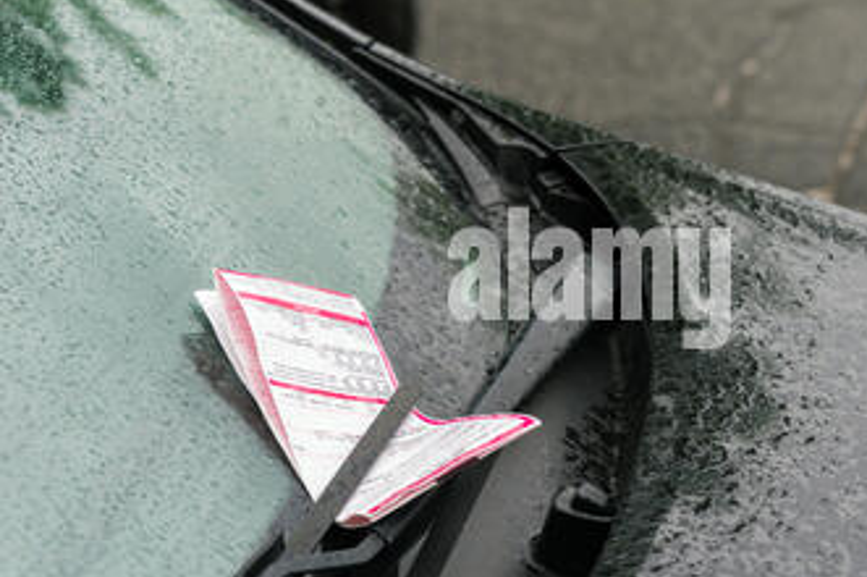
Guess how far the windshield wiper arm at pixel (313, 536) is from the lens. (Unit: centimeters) Approximately 135.0 centimeters.
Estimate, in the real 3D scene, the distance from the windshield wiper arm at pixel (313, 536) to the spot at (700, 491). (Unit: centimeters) Approximately 23.3 centimeters.
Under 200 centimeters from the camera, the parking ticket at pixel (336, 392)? Yes.
